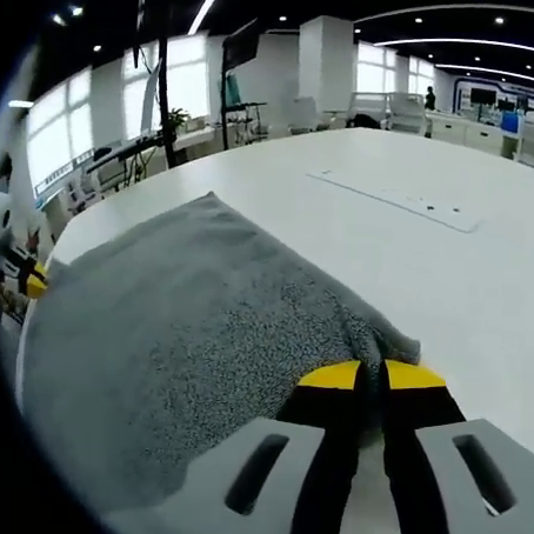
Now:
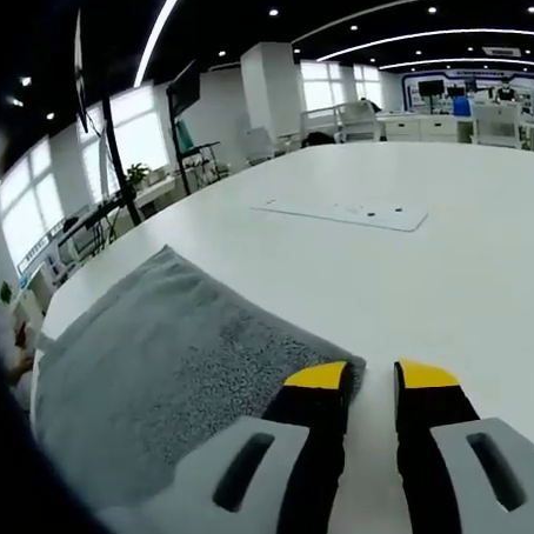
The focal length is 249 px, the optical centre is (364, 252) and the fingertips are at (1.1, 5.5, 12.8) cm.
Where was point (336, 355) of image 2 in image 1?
[395, 336]
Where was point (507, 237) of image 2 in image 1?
out of view
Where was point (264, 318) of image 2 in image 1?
[330, 285]
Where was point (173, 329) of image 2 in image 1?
[219, 279]
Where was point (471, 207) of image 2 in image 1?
[519, 223]
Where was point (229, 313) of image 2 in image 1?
[290, 274]
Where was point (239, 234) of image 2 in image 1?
[295, 197]
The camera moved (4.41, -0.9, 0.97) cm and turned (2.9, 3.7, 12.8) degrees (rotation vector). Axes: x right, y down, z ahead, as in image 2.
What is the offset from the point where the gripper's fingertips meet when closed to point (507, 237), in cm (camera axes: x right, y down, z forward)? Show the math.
In image 1: out of view, so can't triangulate
Depth by eye ≈ 21.9 cm
Right of the camera ≈ 14.4 cm
Down from the camera ≈ -1.5 cm
From the fingertips = (right, down, depth) - fingertips = (14.4, -1.5, 21.9) - (1.1, 5.5, 12.8) = (13.3, -7.0, 9.1) cm
Between the fingers? no
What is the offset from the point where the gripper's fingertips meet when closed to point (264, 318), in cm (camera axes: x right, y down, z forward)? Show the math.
In image 1: (330, 285)
Lens distortion: too large to triangulate
Depth by eye ≈ 16.7 cm
Right of the camera ≈ -7.3 cm
Down from the camera ≈ 4.9 cm
From the fingertips = (right, down, depth) - fingertips = (-7.3, 4.9, 16.7) - (1.1, 5.5, 12.8) = (-8.4, -0.6, 3.9) cm
Between the fingers? no
